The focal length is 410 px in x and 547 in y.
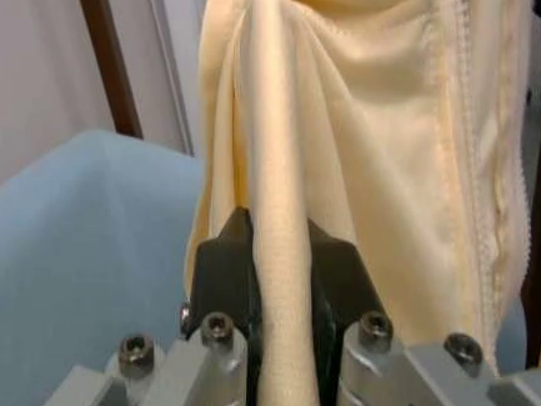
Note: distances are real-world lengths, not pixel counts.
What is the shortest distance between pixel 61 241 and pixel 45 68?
288mm

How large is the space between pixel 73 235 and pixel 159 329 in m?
0.22

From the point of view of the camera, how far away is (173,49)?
104.3cm

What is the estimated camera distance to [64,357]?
529 millimetres

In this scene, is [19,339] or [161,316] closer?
[19,339]

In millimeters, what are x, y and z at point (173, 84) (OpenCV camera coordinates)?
(-264, -237, 1075)

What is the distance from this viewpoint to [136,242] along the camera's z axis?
0.67m

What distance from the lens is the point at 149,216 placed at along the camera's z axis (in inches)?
25.75

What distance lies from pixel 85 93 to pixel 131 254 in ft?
0.96

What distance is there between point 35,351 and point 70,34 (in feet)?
1.56

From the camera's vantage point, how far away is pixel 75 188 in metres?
0.58

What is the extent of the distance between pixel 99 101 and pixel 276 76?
78.3cm

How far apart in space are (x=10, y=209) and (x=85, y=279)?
0.13 meters

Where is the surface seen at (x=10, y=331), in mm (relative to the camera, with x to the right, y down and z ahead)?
(-320, 118, 458)

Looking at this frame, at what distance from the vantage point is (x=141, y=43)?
97.3cm

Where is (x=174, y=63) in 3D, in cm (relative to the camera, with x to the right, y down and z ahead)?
(-25.5, -27.3, 105.5)

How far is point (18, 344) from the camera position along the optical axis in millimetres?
465

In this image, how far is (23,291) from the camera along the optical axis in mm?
480

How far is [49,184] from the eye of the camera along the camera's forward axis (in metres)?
0.56
